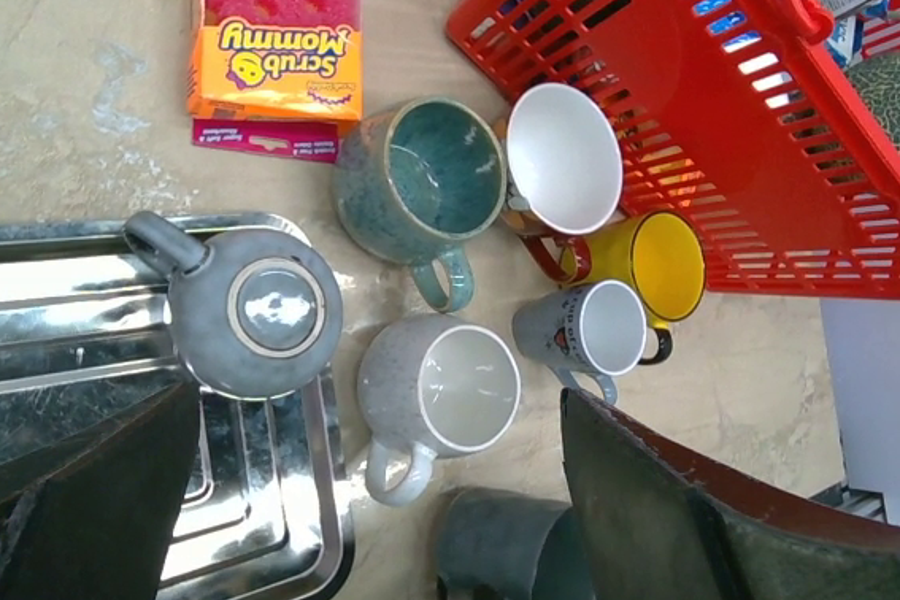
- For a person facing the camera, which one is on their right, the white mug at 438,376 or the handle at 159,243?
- The handle.
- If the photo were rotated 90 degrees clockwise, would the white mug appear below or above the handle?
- Below.
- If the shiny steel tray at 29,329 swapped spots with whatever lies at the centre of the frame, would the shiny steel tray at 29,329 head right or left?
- Right.
